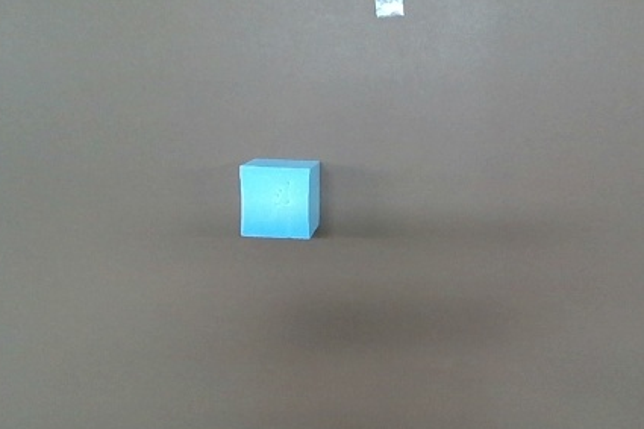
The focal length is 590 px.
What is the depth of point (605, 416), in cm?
60.4
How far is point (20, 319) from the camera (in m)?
0.588
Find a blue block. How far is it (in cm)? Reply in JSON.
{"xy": [279, 188], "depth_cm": 49.9}
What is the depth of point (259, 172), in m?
0.495
